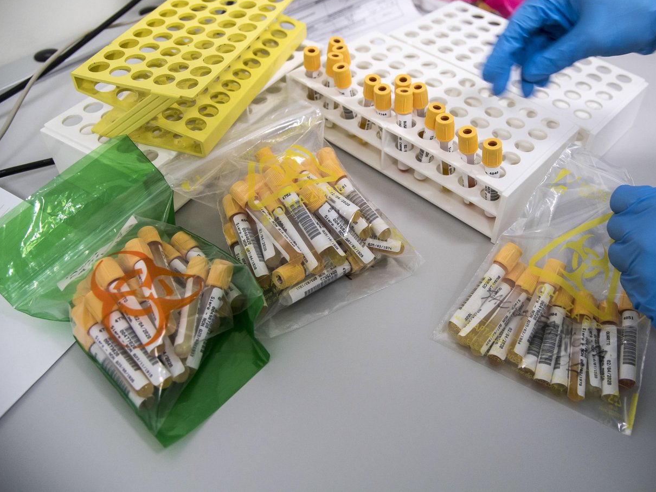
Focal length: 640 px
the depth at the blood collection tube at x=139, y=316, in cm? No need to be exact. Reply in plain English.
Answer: Measured from the camera, the blood collection tube at x=139, y=316 is 42 centimeters away.
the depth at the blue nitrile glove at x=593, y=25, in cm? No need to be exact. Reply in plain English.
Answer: Measured from the camera, the blue nitrile glove at x=593, y=25 is 53 centimeters away.
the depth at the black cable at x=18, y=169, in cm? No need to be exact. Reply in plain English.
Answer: Measured from the camera, the black cable at x=18, y=169 is 54 centimeters away.
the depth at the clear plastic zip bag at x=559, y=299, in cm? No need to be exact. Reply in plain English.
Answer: Measured from the camera, the clear plastic zip bag at x=559, y=299 is 47 centimeters away.
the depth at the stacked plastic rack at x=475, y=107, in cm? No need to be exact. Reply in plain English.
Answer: Measured from the camera, the stacked plastic rack at x=475, y=107 is 57 centimeters away.
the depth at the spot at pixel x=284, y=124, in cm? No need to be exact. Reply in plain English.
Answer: Measured from the camera, the spot at pixel x=284, y=124 is 55 centimeters away.
